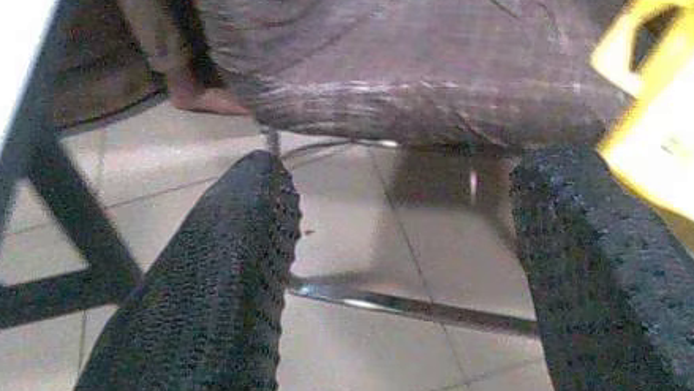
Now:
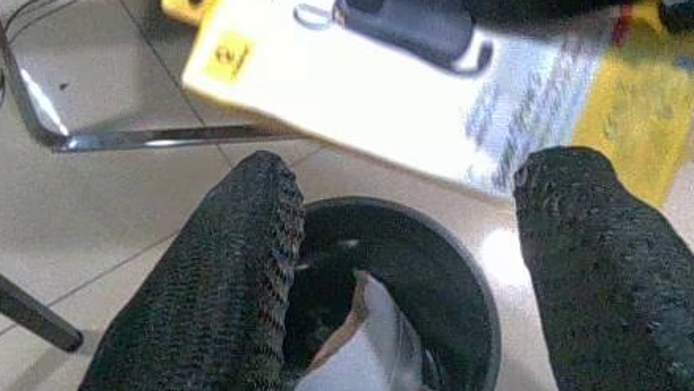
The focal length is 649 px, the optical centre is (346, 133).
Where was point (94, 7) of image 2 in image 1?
[349, 163]
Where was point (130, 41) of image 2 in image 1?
[376, 203]
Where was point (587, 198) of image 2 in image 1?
on the gripper
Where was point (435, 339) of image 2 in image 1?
out of view
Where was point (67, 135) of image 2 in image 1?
[303, 280]
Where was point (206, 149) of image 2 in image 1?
[429, 326]
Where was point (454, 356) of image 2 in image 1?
out of view
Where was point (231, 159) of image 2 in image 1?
[452, 342]
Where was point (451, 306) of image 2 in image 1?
out of view
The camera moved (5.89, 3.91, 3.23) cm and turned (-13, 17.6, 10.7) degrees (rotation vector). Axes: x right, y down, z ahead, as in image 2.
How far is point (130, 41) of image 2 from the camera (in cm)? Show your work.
Same point in image 1: (376, 203)
Lens distortion: small
Without the rotation = (376, 203) rotated by (13, -17.6, -10.7) degrees = (172, 67)
Shift in x = 172 − 130 = 42 px
Pixels from centre = 172 − 346 = -174 px
Depth = (focal length × move right − pixels from centre × move ahead) / shift = (649 × 5.89 − (-174) × 3.23) / 42 = (3822.61 − (-562.02)) / 42 = 4384.63 / 42 = 104.4 cm
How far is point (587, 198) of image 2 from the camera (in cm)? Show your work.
Same point in image 1: it moves with the camera, so can't triangulate
Depth by eye ≈ 7.7 cm
